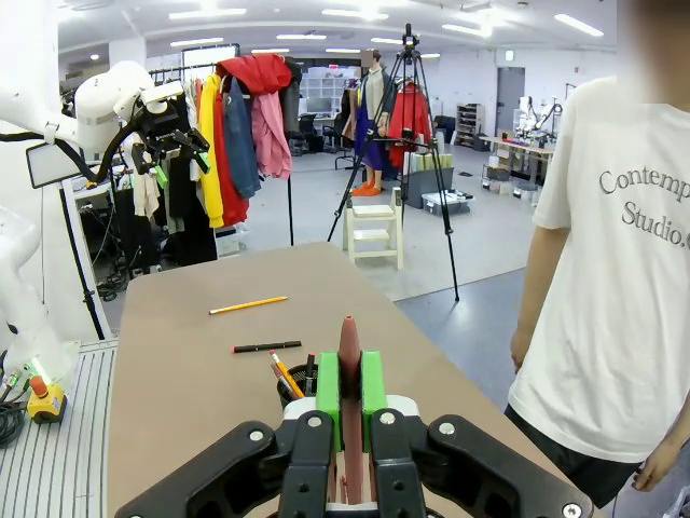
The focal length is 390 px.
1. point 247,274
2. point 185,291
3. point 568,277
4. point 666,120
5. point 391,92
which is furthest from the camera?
point 391,92

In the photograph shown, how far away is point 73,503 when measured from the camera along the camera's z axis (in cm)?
49.6

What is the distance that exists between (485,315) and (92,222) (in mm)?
3439

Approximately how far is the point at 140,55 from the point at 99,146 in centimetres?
585.4

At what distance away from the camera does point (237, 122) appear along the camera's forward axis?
188.5 cm

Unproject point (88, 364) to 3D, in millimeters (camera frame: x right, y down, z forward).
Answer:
(-668, 241, 848)

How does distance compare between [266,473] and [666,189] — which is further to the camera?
[666,189]

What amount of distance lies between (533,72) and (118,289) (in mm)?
6735

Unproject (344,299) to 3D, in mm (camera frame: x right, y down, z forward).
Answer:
(-3, 64, 887)

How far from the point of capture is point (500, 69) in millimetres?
5788

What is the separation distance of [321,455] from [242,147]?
203.1 centimetres

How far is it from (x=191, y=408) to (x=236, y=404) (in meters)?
0.077

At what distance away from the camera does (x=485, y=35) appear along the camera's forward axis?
17.823ft

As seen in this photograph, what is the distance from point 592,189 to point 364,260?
278.2cm

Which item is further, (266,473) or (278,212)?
(278,212)

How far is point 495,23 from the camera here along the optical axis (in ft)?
15.987

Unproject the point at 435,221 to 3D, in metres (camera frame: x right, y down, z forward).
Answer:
(0.951, -0.527, 4.083)

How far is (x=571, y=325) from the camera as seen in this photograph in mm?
558

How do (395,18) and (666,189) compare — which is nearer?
(666,189)

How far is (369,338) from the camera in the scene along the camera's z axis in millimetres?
755

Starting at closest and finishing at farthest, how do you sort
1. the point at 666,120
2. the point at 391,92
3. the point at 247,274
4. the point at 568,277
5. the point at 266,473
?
the point at 266,473, the point at 666,120, the point at 568,277, the point at 247,274, the point at 391,92

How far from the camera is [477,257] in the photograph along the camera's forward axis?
10.744 ft

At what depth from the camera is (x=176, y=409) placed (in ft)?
1.894
